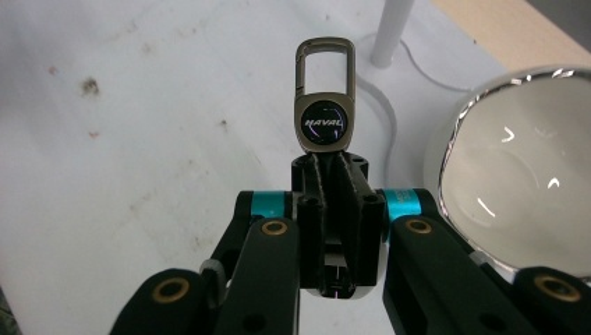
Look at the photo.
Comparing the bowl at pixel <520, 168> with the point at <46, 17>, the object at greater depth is the point at <46, 17>.
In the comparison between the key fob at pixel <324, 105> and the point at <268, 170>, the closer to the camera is the key fob at pixel <324, 105>.
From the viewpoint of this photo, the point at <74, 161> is three hundred five millimetres away.
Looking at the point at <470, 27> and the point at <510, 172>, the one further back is the point at <470, 27>.
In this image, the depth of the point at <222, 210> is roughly two hundred eighty millimetres.
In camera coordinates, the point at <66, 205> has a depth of two hundred ninety-four millimetres.
